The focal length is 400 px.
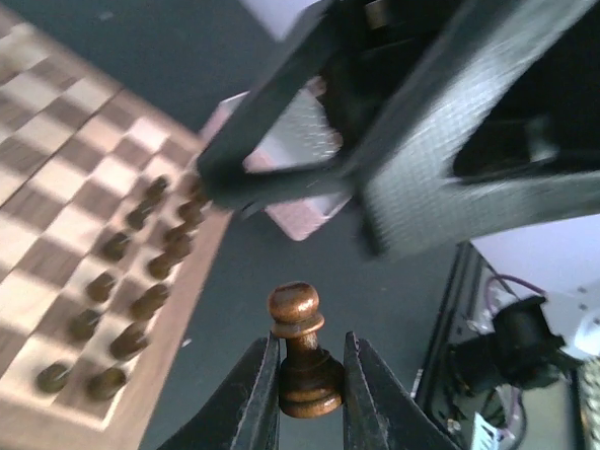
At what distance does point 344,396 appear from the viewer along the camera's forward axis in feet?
0.307

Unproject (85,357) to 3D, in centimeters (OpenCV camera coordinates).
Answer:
(-13.2, 8.1, 24.6)

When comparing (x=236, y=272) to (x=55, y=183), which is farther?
(x=236, y=272)

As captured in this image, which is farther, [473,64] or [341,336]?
[341,336]

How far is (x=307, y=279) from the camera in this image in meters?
0.435

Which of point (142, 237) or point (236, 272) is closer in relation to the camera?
point (142, 237)

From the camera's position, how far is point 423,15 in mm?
115

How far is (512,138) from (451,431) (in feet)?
1.414

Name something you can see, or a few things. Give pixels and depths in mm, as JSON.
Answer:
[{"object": "dark-brown pawn", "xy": [304, 354], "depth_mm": 90}]

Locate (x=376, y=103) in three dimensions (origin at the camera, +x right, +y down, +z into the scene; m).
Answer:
(0.026, -0.041, 0.135)

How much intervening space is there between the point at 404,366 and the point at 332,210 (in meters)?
0.200

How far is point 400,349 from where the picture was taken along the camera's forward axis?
47.0 centimetres

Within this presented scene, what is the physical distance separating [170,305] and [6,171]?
0.144 m

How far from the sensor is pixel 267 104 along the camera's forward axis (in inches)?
4.35

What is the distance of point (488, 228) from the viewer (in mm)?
70

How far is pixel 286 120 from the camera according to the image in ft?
1.892

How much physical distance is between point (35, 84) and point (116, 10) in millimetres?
206

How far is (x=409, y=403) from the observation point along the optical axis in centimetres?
6.1
